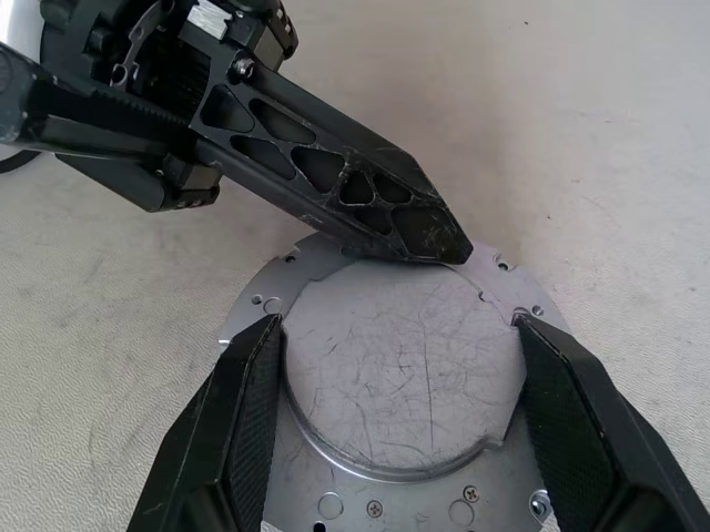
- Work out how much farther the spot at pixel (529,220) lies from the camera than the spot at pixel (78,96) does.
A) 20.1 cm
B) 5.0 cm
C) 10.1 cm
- C) 10.1 cm
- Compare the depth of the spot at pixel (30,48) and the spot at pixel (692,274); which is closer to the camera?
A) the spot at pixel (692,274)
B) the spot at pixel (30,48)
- B) the spot at pixel (30,48)
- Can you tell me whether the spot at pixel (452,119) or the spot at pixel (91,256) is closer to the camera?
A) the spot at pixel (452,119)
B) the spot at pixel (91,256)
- B) the spot at pixel (91,256)
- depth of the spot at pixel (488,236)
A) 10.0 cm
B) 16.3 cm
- B) 16.3 cm
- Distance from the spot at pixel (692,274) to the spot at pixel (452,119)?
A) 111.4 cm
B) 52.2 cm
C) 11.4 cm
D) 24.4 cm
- C) 11.4 cm
